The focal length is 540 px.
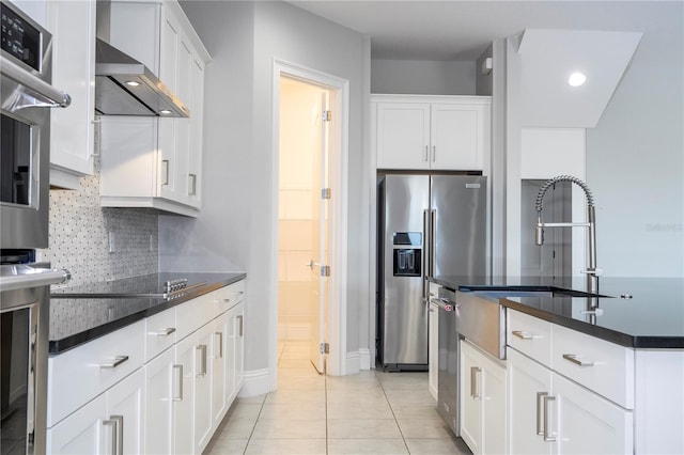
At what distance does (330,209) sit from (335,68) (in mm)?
1138

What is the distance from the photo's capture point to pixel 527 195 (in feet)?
16.5

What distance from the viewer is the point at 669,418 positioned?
1152mm

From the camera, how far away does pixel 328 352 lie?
4.41 metres

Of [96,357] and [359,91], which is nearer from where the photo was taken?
[96,357]

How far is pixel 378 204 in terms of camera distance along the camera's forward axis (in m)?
4.77

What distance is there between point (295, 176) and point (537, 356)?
4.44 m

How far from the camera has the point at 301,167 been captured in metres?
5.89

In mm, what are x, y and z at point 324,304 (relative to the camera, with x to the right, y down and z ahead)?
(-146, 642, 4441)

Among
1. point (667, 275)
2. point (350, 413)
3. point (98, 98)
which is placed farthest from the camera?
point (667, 275)

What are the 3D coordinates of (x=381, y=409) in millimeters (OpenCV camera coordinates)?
(251, 1171, 3443)

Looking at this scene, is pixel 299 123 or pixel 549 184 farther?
pixel 299 123

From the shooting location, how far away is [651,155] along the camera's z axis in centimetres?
552

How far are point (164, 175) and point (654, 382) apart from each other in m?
2.39

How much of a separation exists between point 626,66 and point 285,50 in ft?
10.0

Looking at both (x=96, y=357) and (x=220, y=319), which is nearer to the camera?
(x=96, y=357)

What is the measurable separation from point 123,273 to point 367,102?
2.57m

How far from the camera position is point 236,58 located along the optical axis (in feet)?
12.3

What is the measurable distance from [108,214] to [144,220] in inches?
21.9

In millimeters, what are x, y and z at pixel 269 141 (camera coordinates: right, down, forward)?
(-515, -614, 3826)

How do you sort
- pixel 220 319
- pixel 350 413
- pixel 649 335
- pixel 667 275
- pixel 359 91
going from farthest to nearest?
1. pixel 667 275
2. pixel 359 91
3. pixel 350 413
4. pixel 220 319
5. pixel 649 335

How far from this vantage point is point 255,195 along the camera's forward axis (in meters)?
3.74

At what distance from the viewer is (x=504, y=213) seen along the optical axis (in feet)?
15.3
